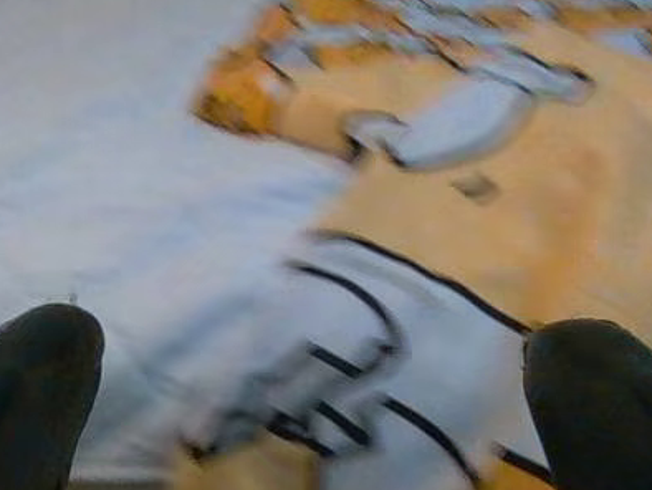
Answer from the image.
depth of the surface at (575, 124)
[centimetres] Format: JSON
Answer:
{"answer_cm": 42}
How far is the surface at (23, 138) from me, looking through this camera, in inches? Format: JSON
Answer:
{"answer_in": 22}
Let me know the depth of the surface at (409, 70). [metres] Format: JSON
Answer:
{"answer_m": 0.56}
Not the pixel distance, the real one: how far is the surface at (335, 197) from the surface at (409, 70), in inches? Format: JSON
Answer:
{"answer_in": 7}
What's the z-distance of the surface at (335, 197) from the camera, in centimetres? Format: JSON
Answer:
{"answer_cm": 44}
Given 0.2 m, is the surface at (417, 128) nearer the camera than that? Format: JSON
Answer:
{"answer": false}
